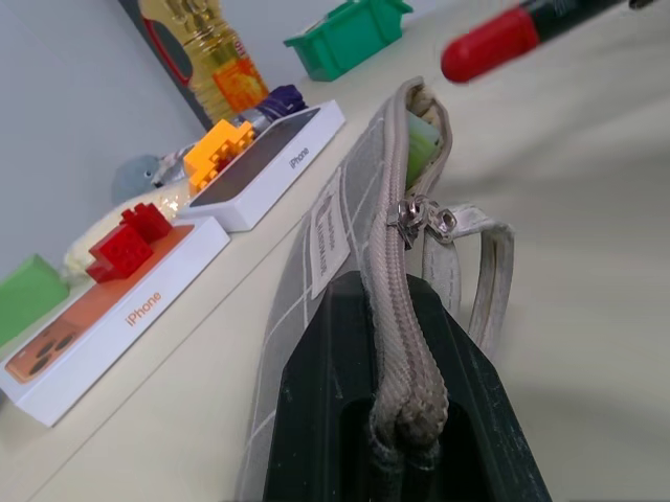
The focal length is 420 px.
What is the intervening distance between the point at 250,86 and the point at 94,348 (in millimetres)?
418

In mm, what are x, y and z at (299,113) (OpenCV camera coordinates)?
(-37, -148, 440)

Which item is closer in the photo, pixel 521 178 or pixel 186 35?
pixel 521 178

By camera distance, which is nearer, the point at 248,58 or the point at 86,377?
the point at 86,377

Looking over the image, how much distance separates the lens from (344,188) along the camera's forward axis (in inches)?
5.86

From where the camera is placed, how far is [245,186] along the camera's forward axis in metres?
0.343

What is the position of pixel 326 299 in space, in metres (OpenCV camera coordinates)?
(-0.002, 0.009, 0.077)

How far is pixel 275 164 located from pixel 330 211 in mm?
217

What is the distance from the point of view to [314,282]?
0.438 ft

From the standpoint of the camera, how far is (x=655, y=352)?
0.114 metres

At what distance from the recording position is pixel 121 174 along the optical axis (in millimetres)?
514

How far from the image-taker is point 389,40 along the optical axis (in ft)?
2.067

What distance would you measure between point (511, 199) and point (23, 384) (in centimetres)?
30.5

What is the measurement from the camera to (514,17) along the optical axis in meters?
0.147

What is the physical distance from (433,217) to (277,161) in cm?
28.4

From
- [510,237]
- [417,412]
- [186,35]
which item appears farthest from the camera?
[186,35]

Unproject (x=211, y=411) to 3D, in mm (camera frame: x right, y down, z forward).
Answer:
(-56, 74, 189)

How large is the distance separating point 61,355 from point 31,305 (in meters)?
0.208

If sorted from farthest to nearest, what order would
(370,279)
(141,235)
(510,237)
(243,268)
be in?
(141,235) > (243,268) > (510,237) > (370,279)

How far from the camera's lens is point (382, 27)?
61.6cm

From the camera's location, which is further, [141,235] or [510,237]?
[141,235]

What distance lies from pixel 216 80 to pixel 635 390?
1.852ft

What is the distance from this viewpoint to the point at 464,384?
0.061 m
